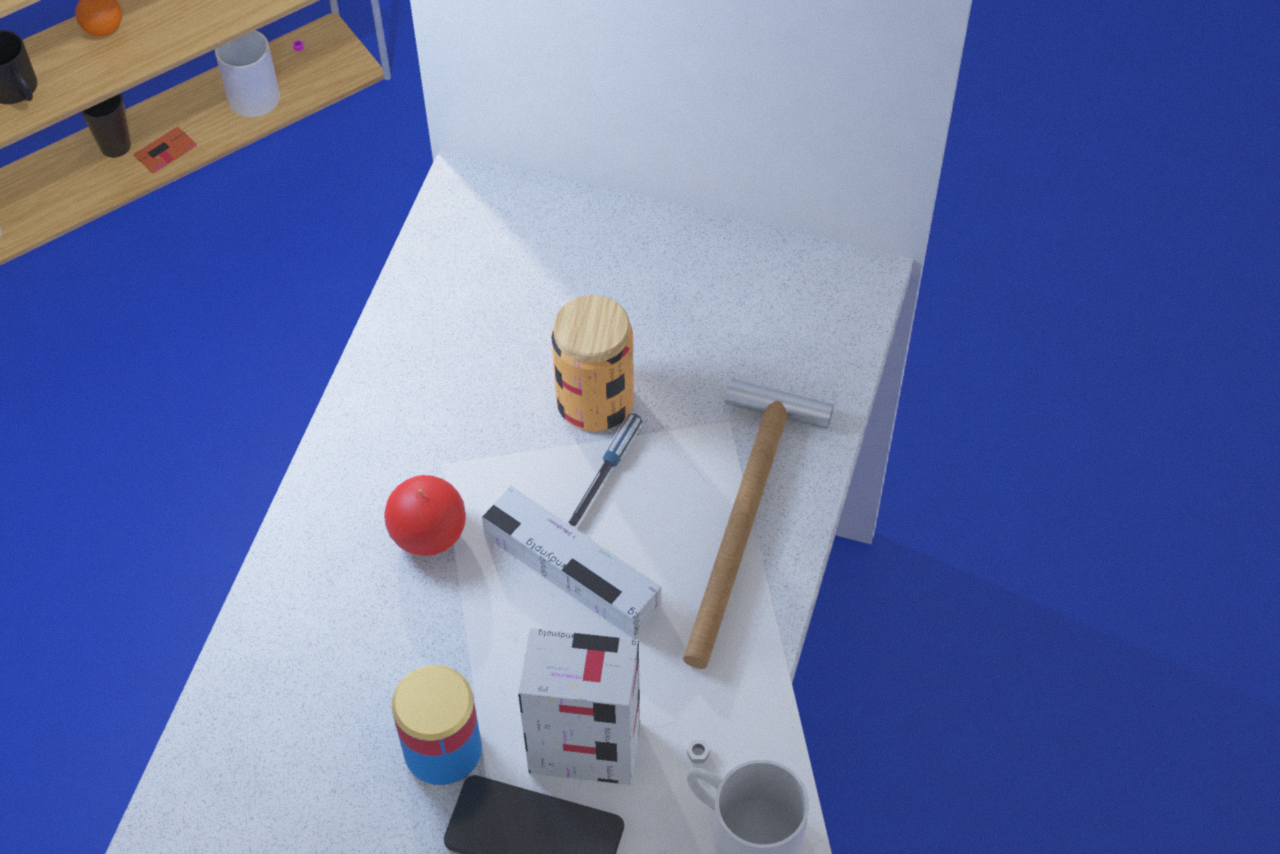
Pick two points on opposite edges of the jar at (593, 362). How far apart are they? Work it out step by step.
Real span ~ 8.0 cm
Endpoints: (553, 364), (633, 361)
Apparent span = sqrt((633 - 553)**2 + (364 - 361)**2) = 80 px
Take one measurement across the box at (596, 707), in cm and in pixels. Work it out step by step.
Real span ~ 10.7 cm
Endpoints: (519, 699), (639, 712)
Apparent span = sqrt((639 - 519)**2 + (712 - 699)**2) = 121 px
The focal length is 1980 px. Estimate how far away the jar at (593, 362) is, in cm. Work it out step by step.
Distance = focal length * real span / apparent span = 1980 * 8.0 / 80 = 198.0 cm
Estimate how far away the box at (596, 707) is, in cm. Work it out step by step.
Distance = focal length * real span / apparent span = 1980 * 10.7 / 121 = 175.1 cm
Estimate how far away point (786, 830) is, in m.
1.82
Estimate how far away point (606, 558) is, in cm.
193.6
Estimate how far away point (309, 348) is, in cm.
289.9
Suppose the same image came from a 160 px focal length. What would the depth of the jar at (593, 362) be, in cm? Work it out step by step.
Distance = focal length * real span / apparent span = 160 * 8.0 / 80 = 16.0 cm
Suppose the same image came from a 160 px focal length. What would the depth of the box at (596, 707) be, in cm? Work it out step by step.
Distance = focal length * real span / apparent span = 160 * 10.7 / 121 = 14.1 cm
